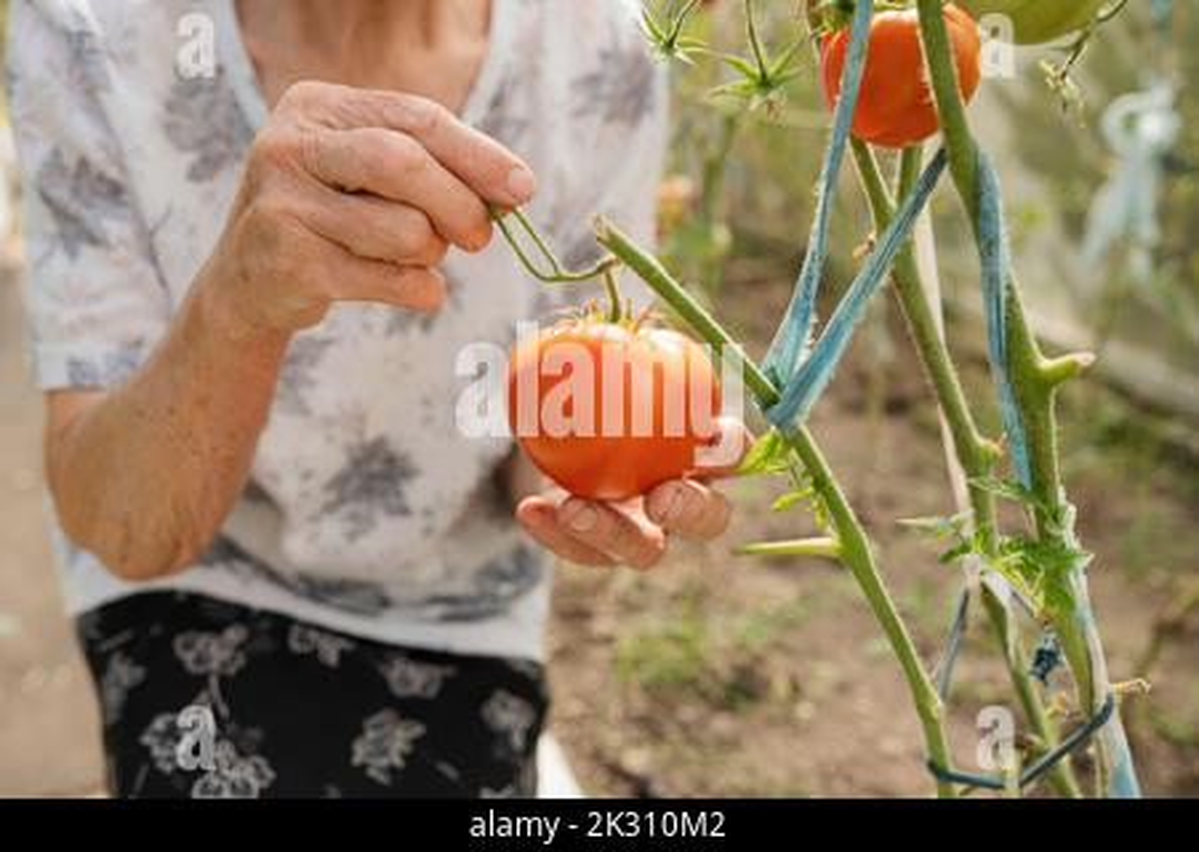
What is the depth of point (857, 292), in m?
0.600
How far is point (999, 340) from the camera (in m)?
0.613
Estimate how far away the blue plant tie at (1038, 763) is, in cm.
76.6
